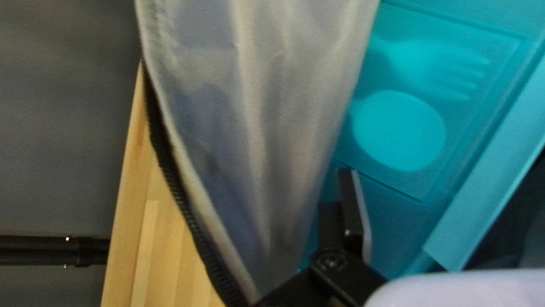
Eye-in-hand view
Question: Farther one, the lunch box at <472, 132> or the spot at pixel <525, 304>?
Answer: the lunch box at <472, 132>

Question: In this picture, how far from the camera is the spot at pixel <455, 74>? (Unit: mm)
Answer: 182 millimetres

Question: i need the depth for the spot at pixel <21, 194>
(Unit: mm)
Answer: 640 millimetres

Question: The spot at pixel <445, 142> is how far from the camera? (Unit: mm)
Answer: 176 millimetres

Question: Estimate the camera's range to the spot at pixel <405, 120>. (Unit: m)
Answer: 0.188 metres

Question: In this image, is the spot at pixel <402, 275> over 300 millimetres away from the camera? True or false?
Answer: false

